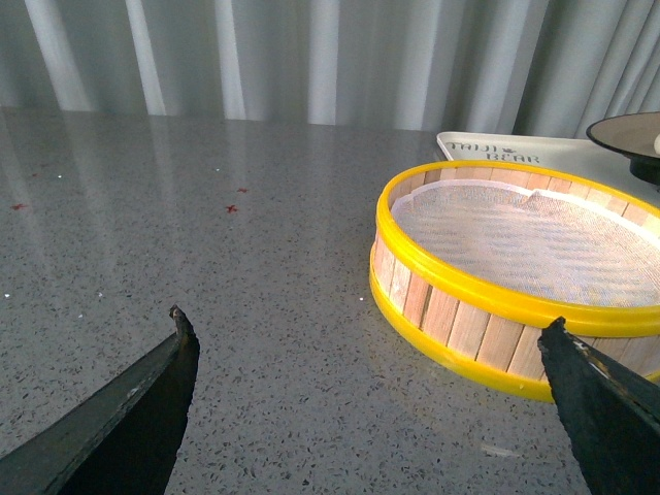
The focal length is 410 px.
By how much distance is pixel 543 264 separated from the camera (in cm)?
31.4

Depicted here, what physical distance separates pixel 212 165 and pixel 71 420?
0.509m

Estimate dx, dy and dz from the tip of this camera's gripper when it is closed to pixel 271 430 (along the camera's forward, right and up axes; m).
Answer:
(0.112, -0.039, -0.071)

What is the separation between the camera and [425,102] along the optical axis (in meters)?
0.693

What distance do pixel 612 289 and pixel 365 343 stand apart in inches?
7.15

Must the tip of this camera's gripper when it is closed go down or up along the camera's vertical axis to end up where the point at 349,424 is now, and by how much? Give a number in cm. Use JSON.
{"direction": "down", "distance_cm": 7.0}

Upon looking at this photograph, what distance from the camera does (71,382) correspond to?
0.234 metres

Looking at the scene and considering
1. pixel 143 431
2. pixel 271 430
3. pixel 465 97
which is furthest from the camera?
pixel 465 97

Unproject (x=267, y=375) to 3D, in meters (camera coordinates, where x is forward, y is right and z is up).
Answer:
(0.245, -0.037, -0.073)

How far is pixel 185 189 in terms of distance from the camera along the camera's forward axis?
47.2cm

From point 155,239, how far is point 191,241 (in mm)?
33

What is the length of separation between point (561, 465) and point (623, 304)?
129 mm

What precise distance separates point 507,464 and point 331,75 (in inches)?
24.59

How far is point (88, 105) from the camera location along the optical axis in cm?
72.1

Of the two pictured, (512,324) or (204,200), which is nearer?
(512,324)

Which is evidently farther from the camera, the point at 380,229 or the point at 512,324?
the point at 380,229

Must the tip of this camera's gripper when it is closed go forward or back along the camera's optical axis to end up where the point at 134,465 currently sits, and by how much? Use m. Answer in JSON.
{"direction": "back", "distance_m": 0.029}

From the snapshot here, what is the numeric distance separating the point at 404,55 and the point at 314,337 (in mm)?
570

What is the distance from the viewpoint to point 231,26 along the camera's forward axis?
24.78 inches

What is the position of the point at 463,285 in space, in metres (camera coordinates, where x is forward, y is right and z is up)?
(0.228, 0.074, -0.017)

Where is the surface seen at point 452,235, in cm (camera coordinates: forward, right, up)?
(34.6, 10.3, 1.5)

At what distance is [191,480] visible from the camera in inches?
7.47

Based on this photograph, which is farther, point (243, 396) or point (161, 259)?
point (161, 259)

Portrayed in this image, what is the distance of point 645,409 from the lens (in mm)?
71

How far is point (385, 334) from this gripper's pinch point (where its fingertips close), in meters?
0.183

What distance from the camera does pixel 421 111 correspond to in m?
0.705

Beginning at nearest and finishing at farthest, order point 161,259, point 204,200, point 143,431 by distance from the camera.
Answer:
point 143,431 < point 161,259 < point 204,200
